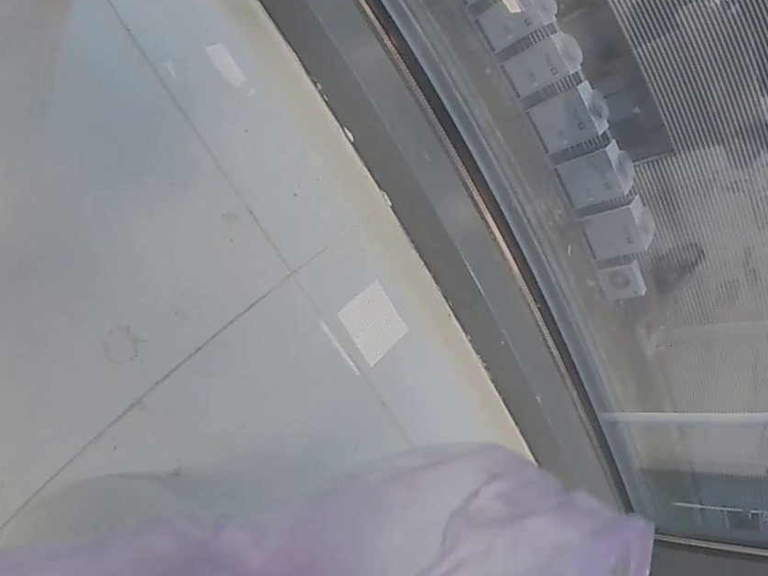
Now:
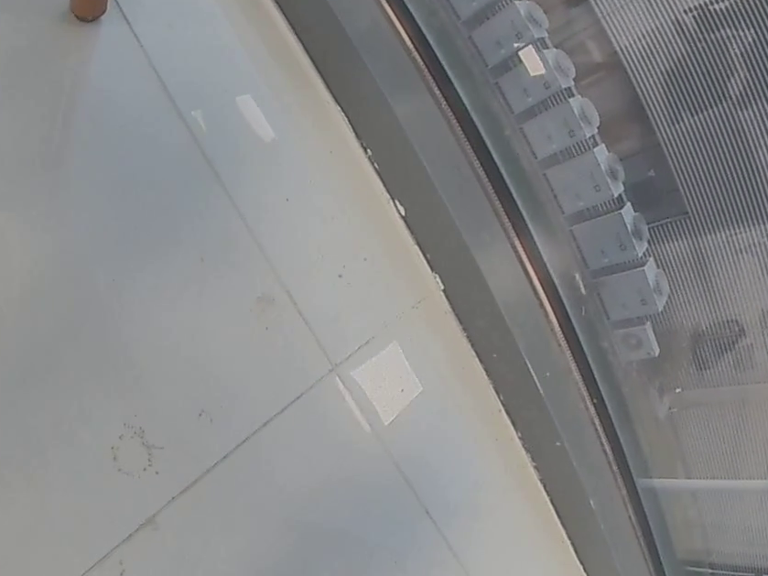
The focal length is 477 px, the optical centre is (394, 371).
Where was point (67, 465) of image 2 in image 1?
[67, 357]
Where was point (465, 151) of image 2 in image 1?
[406, 81]
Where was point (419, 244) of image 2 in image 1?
[367, 166]
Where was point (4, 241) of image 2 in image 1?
[6, 177]
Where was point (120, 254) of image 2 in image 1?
[103, 182]
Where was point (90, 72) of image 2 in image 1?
[69, 33]
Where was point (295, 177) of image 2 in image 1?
[251, 111]
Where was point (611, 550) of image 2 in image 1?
[562, 445]
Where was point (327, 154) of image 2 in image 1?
[280, 90]
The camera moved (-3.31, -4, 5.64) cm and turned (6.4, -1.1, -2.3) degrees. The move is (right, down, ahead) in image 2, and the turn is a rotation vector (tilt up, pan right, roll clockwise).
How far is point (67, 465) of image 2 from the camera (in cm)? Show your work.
Same point in image 1: (67, 357)
Lens distortion: too large to triangulate
Estimated depth ≈ 24.0 cm
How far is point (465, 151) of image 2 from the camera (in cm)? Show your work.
Same point in image 1: (406, 81)
Lens distortion: too large to triangulate
Estimated depth ≈ 41.0 cm
